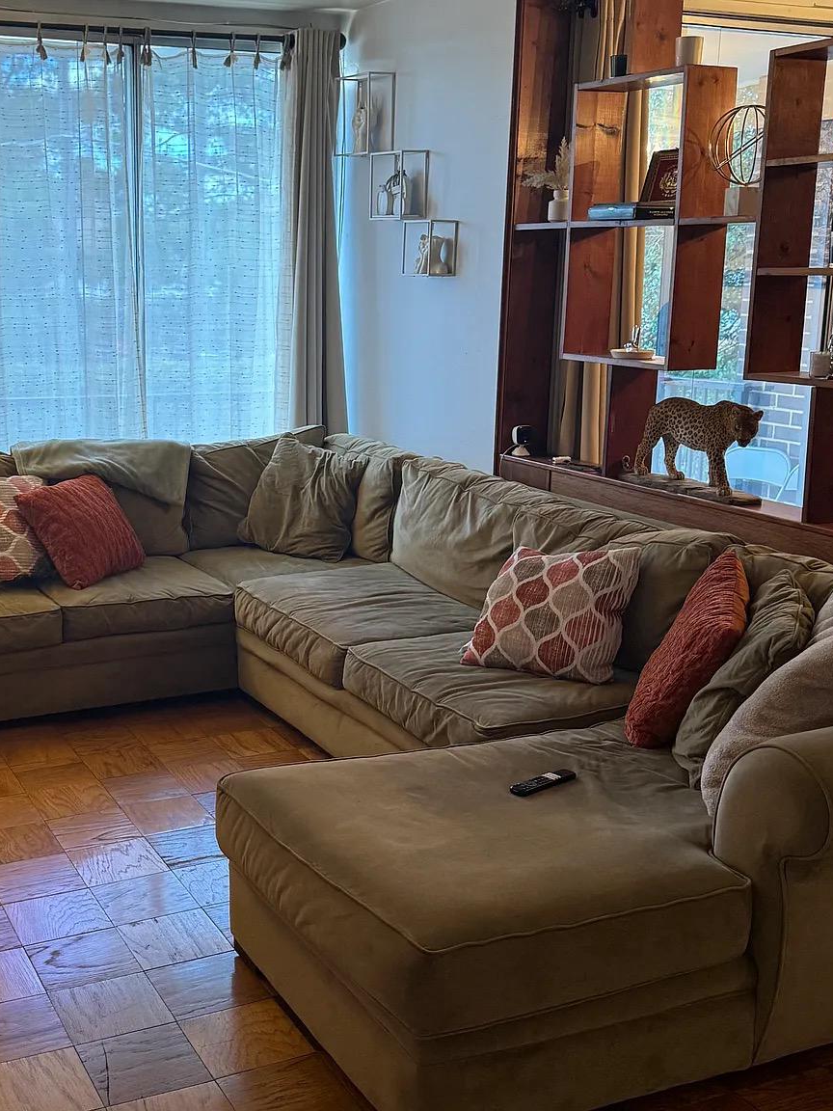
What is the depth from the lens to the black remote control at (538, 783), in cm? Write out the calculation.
Opposite edges: (509, 793), (575, 771)
Real size parallel to the image plane: about 13.7 cm
Apparent size = sqrt((575 - 509)^2 + (793 - 771)^2) = 70 px
Focal length: about 1290 px
Distance from the camera = focal length * real size / apparent size = 1290 * 13.7 / 70 = 252.5 cm
